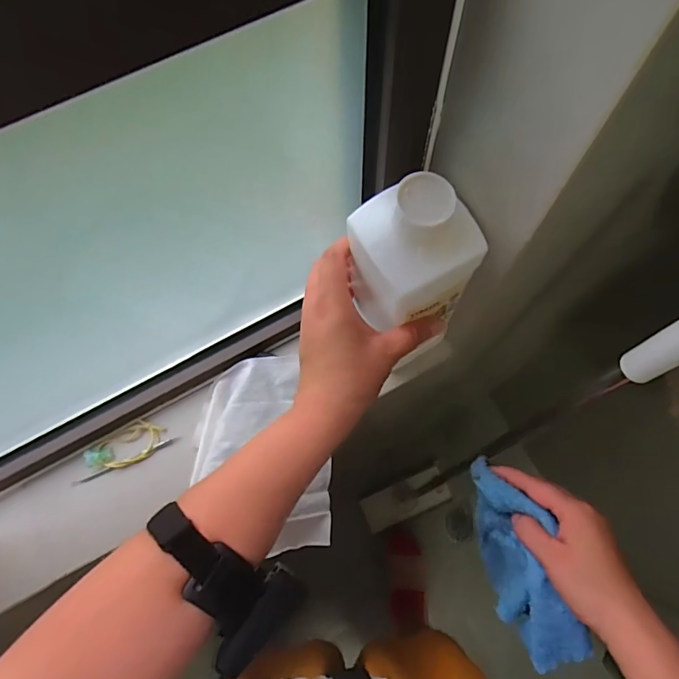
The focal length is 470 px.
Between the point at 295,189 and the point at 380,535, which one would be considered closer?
the point at 295,189

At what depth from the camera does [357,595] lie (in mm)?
1241

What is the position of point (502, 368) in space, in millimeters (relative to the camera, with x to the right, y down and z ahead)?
(419, 75, 1223)

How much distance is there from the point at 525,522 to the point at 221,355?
1.093ft

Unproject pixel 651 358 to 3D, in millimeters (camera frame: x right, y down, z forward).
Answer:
(198, 12, 301)

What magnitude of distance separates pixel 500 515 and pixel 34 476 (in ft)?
1.506

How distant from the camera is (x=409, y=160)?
343mm

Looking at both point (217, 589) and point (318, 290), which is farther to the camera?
point (318, 290)

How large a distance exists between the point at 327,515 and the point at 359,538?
34.65 inches

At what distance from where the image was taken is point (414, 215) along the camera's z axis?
296 millimetres

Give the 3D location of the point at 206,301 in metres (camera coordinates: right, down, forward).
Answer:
(-0.149, -0.042, 0.532)

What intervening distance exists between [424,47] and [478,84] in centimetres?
3.7

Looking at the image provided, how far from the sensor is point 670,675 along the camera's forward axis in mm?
322

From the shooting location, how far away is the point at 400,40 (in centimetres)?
26.2

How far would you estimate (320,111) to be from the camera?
0.454 metres

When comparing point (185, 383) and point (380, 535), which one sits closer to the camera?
point (185, 383)

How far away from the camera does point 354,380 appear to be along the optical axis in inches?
13.87

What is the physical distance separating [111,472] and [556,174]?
470mm

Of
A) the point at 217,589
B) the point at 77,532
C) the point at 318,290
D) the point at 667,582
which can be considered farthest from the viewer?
the point at 667,582

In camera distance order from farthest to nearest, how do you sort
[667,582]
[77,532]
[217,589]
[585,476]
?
[585,476], [667,582], [77,532], [217,589]

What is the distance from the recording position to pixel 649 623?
0.341 metres

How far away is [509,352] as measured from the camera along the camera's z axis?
3.958ft

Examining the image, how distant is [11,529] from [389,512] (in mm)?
994
